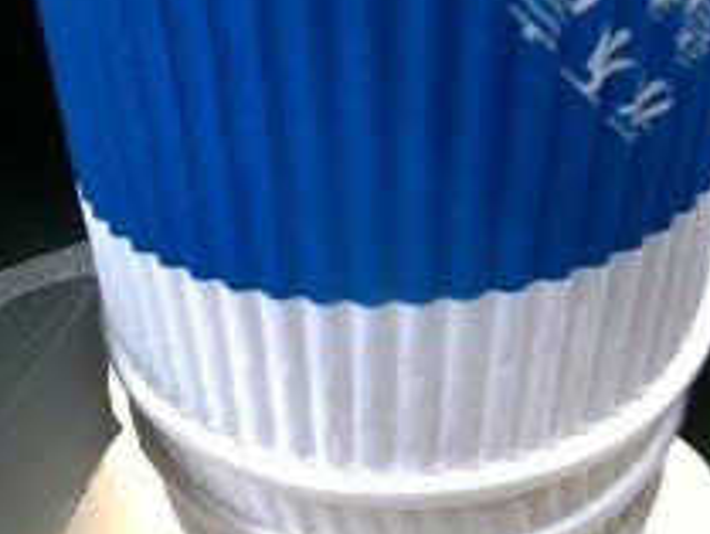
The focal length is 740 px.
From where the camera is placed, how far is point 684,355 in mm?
66

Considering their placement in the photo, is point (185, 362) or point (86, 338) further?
point (86, 338)

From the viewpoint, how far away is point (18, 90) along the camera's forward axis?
1158 millimetres

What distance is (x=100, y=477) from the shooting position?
0.392 m

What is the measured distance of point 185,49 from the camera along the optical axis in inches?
1.71

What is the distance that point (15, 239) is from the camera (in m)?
1.334

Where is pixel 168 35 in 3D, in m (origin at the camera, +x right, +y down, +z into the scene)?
(-0.011, -0.014, 0.044)

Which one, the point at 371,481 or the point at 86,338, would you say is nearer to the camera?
the point at 371,481

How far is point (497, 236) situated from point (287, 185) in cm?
1.4

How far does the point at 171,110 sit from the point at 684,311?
1.75 inches

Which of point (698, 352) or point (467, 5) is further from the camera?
point (698, 352)

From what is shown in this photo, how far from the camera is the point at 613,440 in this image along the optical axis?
6.0cm

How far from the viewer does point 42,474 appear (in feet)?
0.247

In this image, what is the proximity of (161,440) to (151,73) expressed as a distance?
0.039 meters

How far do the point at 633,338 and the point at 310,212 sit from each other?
0.093 feet

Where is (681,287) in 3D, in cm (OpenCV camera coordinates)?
(2.6, 0.2, 5.9)

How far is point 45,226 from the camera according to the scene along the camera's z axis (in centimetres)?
134.3
